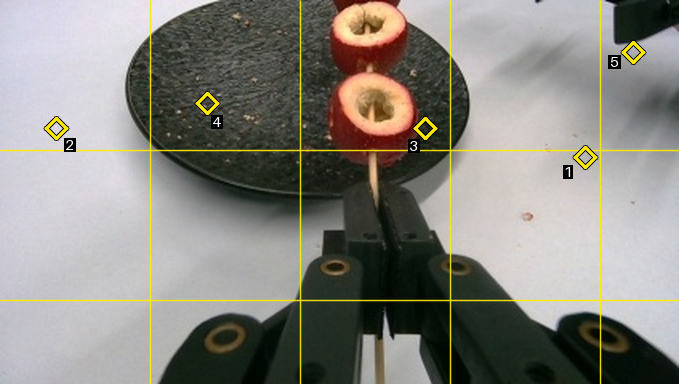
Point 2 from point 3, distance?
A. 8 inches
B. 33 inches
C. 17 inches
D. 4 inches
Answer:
A
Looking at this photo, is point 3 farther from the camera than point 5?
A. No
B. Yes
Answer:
A
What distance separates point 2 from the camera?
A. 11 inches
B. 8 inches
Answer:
B
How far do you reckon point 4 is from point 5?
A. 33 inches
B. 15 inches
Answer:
B
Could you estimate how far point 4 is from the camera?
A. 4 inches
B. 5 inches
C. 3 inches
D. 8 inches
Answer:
D
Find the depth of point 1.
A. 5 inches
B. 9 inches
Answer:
B
